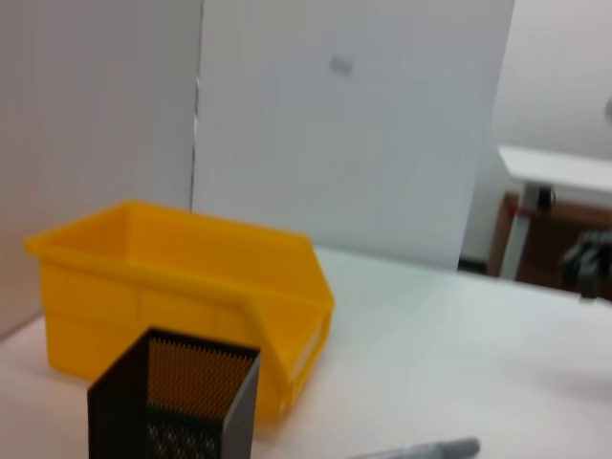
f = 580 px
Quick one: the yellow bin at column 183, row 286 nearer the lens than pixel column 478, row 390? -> Yes
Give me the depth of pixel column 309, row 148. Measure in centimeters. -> 81.6 centimeters
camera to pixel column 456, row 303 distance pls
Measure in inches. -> 27.9 inches
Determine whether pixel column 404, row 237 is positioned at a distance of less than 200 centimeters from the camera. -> Yes
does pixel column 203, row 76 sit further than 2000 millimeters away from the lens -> No
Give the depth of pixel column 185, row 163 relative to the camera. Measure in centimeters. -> 84.2 centimeters
